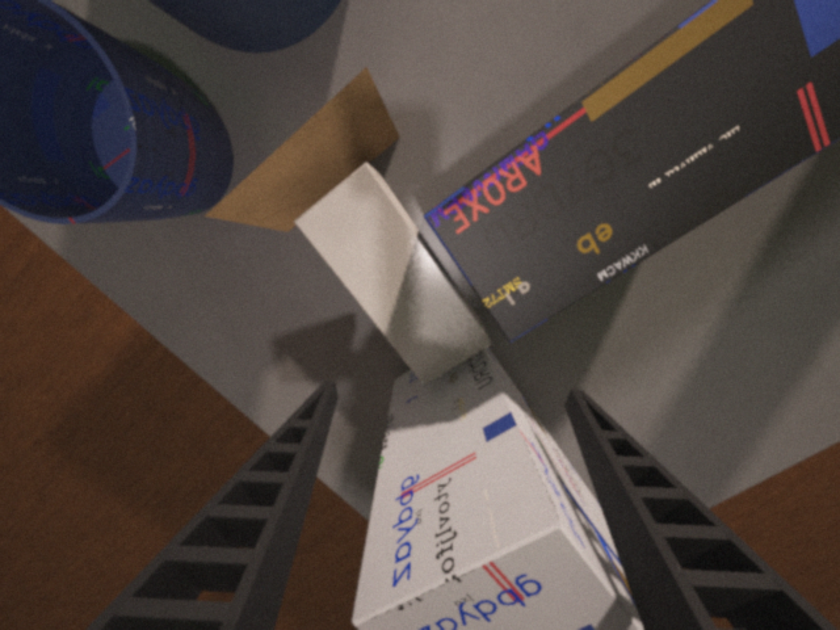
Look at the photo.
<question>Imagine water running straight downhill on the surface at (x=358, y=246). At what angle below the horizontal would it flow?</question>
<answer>about 0 deg</answer>
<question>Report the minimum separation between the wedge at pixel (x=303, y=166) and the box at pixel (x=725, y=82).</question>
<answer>about 4.1 cm</answer>
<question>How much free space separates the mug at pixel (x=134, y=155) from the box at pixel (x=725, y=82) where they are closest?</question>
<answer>about 10.9 cm</answer>
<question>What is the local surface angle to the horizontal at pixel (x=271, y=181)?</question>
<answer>about 79 deg</answer>
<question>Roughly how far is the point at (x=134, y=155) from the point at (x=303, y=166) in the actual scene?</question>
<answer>about 6.0 cm</answer>
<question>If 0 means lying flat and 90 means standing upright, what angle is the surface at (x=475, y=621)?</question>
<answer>about 0 deg</answer>
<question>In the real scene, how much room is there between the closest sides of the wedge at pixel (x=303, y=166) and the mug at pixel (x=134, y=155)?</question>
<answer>about 2.6 cm</answer>
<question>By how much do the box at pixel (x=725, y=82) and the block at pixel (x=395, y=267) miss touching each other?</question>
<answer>about 0.7 cm</answer>
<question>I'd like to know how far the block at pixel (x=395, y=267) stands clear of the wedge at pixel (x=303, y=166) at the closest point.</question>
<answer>about 0.7 cm</answer>
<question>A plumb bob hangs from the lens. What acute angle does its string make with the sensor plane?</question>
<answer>about 72 deg</answer>
